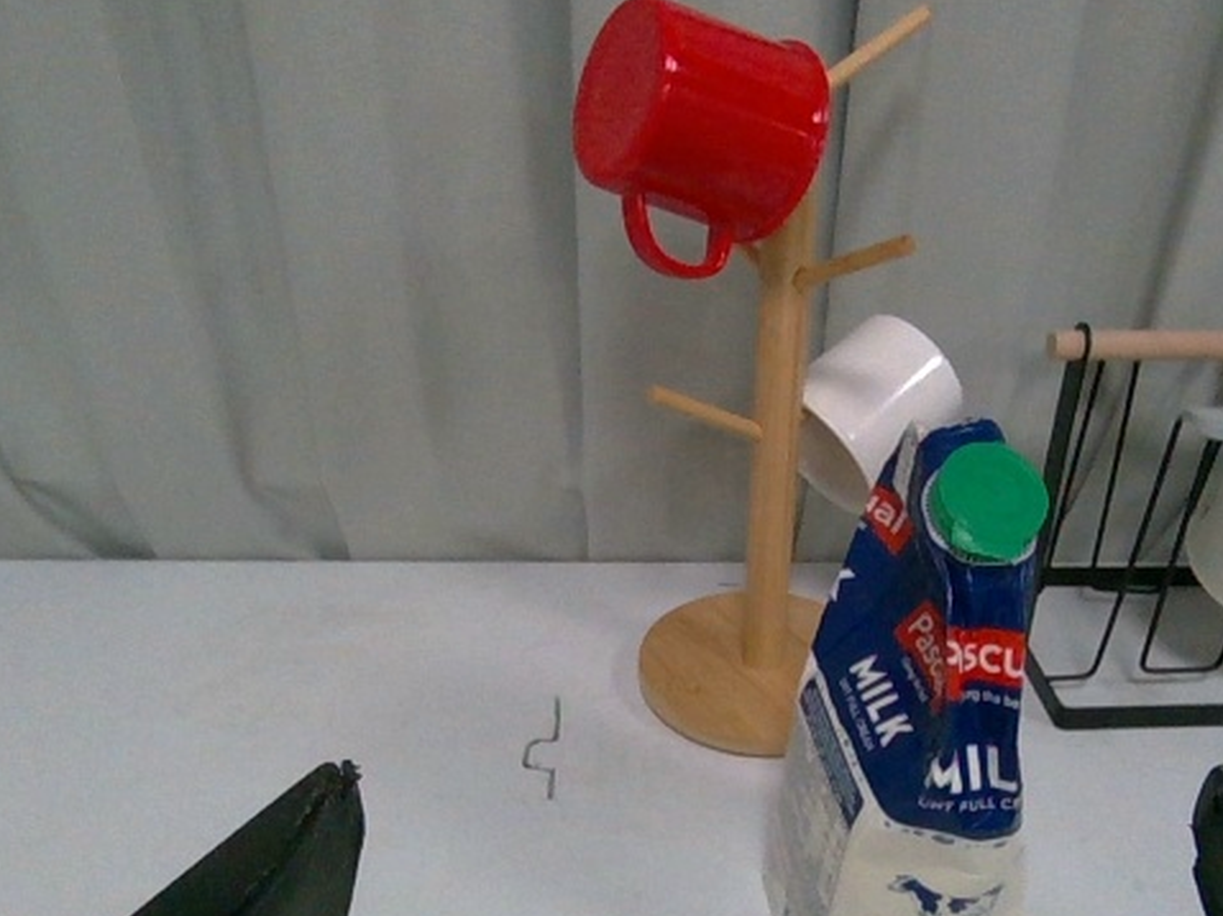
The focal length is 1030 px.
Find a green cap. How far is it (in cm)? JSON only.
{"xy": [986, 497], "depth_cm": 26.4}
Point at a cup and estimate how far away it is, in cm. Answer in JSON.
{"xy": [702, 118], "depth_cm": 32.9}
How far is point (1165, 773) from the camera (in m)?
0.468
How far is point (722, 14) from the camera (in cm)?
42.9
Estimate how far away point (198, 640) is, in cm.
54.8
